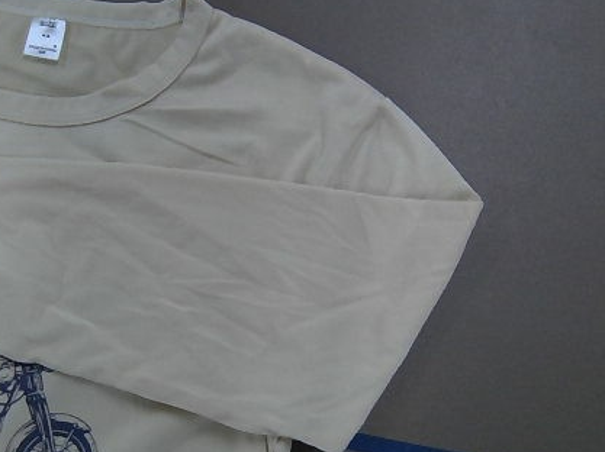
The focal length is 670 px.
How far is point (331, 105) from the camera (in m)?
0.39
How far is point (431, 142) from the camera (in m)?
0.38
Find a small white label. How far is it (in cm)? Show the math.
Location: (45, 35)
Edges: (41, 58), (49, 17)
Size in the image = √((49 - 41)² + (58 - 17)²) = 42 px
True size ≈ 2.6 cm
Depth = focal length × true size / size in the image = 670 × 2.6 / 42 = 41.5 cm
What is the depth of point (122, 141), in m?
0.39
